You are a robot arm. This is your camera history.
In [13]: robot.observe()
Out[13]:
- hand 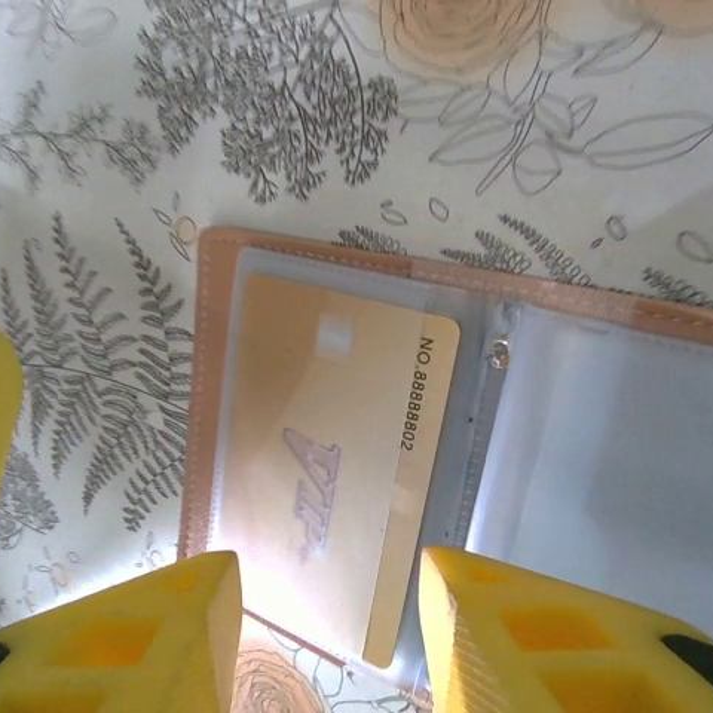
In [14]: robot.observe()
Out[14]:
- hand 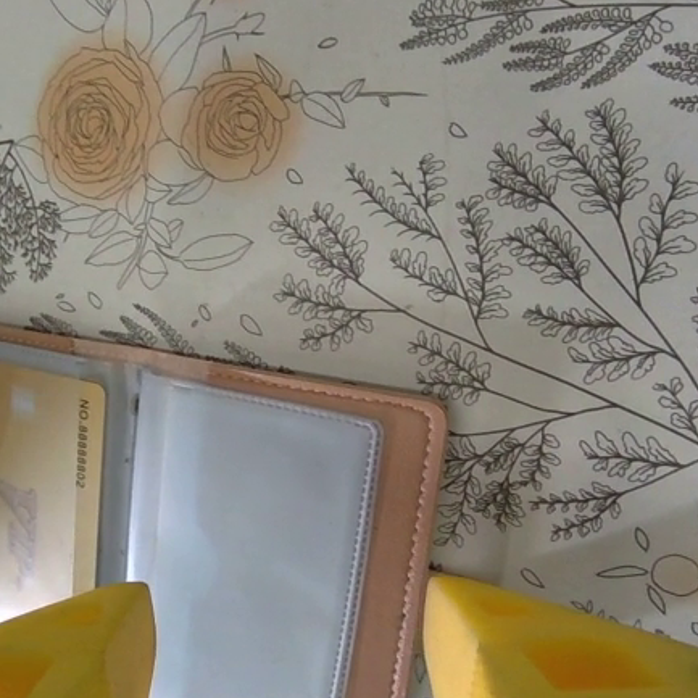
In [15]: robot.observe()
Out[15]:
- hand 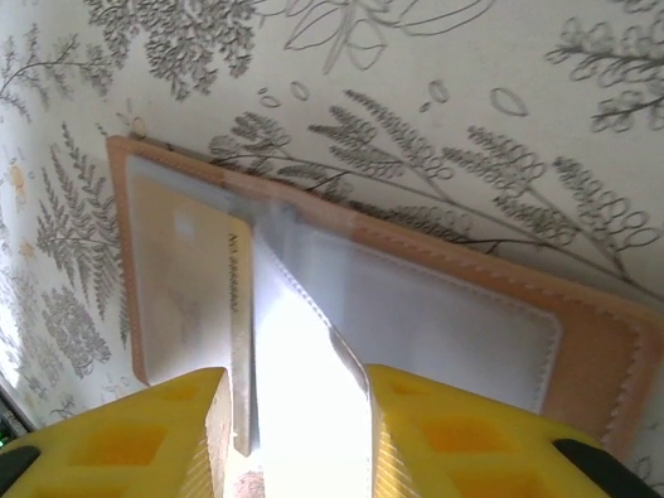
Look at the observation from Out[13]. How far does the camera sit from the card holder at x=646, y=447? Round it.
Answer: It's roughly 11cm from the lens.
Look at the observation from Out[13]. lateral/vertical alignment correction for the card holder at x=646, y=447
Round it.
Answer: 6cm to the right and 1cm up to line up with the card holder at x=646, y=447.
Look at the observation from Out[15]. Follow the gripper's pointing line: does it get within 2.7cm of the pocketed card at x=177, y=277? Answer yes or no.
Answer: No
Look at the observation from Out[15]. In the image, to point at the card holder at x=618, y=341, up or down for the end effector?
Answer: Up from the camera's view.
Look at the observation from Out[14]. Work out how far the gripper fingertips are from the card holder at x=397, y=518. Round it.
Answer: It measures 5cm.
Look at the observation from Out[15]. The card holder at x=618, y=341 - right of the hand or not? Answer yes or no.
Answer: Yes
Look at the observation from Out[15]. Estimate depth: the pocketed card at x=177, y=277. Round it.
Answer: 16cm from the camera.
